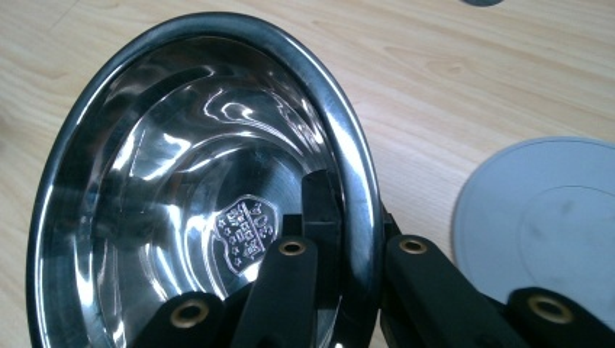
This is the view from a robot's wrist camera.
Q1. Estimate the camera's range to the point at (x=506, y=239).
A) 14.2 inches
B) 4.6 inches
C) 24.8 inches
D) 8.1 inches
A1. D

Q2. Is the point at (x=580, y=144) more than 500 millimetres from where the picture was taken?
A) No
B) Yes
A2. A

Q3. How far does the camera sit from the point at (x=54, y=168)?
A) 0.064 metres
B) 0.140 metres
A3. B

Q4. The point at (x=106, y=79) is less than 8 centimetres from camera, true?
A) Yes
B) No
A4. B

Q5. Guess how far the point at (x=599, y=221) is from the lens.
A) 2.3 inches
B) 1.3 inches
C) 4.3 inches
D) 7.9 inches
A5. D

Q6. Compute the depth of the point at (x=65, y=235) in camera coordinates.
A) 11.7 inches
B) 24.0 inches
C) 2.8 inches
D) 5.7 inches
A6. D

